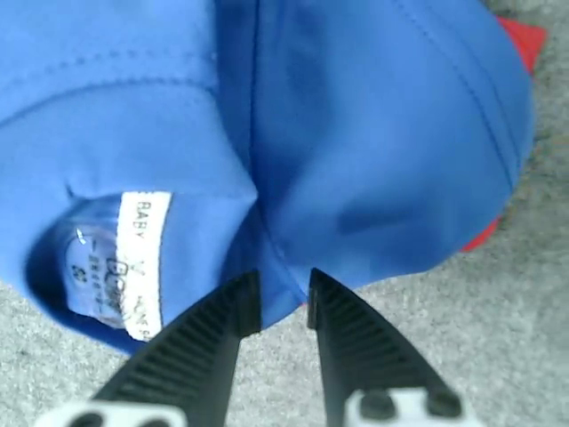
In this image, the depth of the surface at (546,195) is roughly 17 centimeters.
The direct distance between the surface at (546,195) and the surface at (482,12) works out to 9 centimeters.
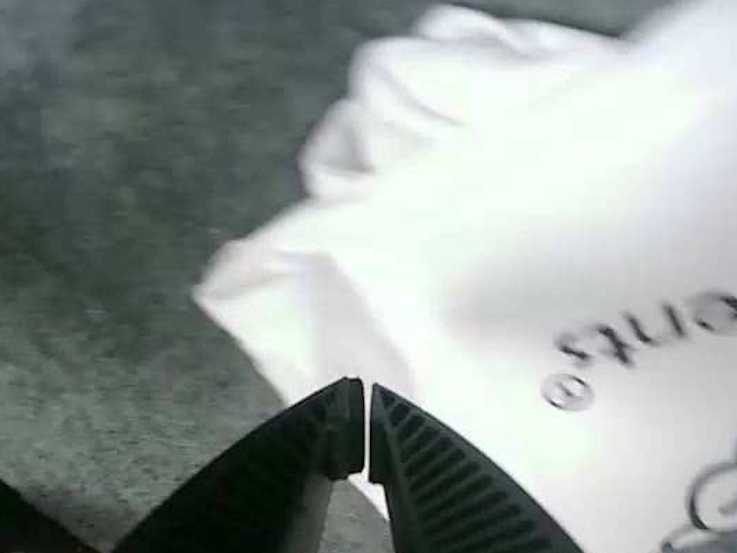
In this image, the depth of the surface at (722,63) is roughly 14 centimeters.
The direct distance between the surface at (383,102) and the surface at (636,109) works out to 6 centimeters.
